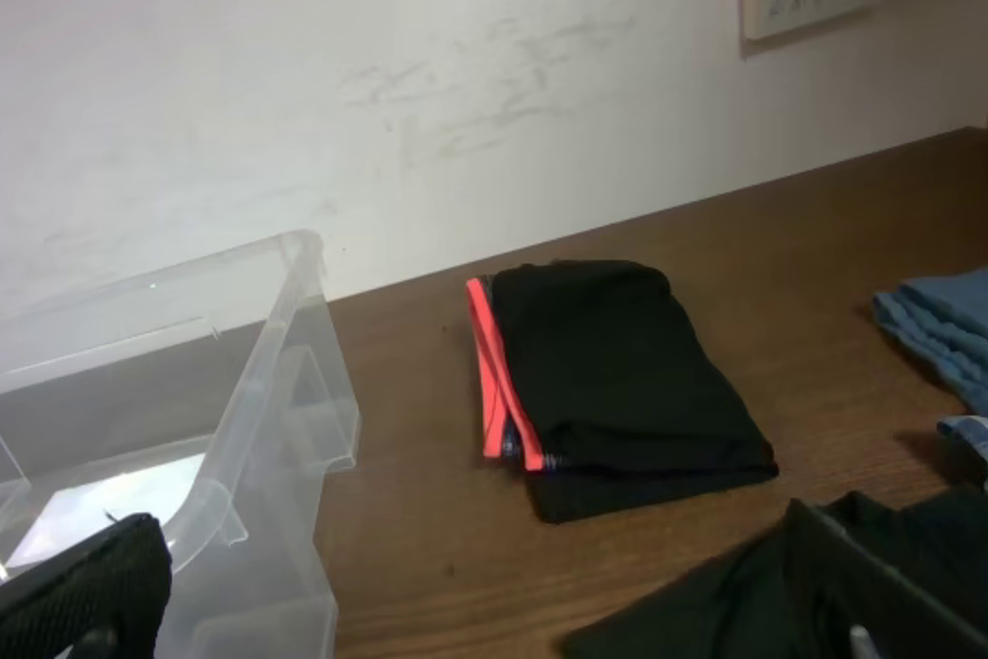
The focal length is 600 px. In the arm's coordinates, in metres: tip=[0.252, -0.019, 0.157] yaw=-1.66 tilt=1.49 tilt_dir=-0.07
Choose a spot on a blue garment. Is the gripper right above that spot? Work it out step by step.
Blue garment: pixel (963, 319)
Spot straight below the gripper: below the picture
Error right in the picture ~ 0.258 m
Error up in the picture ~ 0.226 m
Picture right, in the arm's axes = (cos(yaw), sin(yaw)) = (cos(-1.66), sin(-1.66)) = (-0.089, -0.996)
Picture up, in the arm's axes = (-sin(yaw), cos(yaw)) = (0.996, -0.089)
Move = error right * picture right + error up * picture up = 0.258 * (-0.089, -0.996) + 0.226 * (0.996, -0.089) = (0.202, -0.277) m
Goal = tip + move = (0.252, -0.019) + (0.202, -0.277) = (0.454, -0.296) m
Length of the move = sqrt(0.202**2 + (-0.277)**2) = 0.343 m
Lined up (within 0.02 m)? 0.343 >= 0.02, so no
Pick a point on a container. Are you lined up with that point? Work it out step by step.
Container: pixel (150, 399)
Spot straight below the gripper: below the picture
Error right in the picture ~ -0.262 m
Error up in the picture ~ 0.289 m
Picture right, in the arm's axes = (cos(yaw), sin(yaw)) = (cos(-1.66), sin(-1.66)) = (-0.089, -0.996)
Picture up, in the arm's axes = (-sin(yaw), cos(yaw)) = (0.996, -0.089)
Move = error right * picture right + error up * picture up = -0.262 * (-0.089, -0.996) + 0.289 * (0.996, -0.089) = (0.311, 0.235) m
Goal = tip + move = (0.252, -0.019) + (0.311, 0.235) = (0.563, 0.216) m
Length of the move = sqrt(0.311**2 + 0.235**2) = 0.390 m
Lined up (within 0.02 m)? 0.390 >= 0.02, so no
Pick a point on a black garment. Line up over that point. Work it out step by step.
Black garment: pixel (650, 438)
Spot straight below the gripper: below the picture
Error right in the picture ~ 0.069 m
Error up in the picture ~ 0.173 m
Picture right, in the arm's axes = (cos(yaw), sin(yaw)) = (cos(-1.66), sin(-1.66)) = (-0.089, -0.996)
Picture up, in the arm's axes = (-sin(yaw), cos(yaw)) = (0.996, -0.089)
Move = error right * picture right + error up * picture up = 0.069 * (-0.089, -0.996) + 0.173 * (0.996, -0.089) = (0.166, -0.084) m
Goal = tip + move = (0.252, -0.019) + (0.166, -0.084) = (0.418, -0.103) m
Length of the move = sqrt(0.166**2 + (-0.084)**2) = 0.186 m
Lined up already (within 0.02 m)? 0.186 >= 0.02, so no
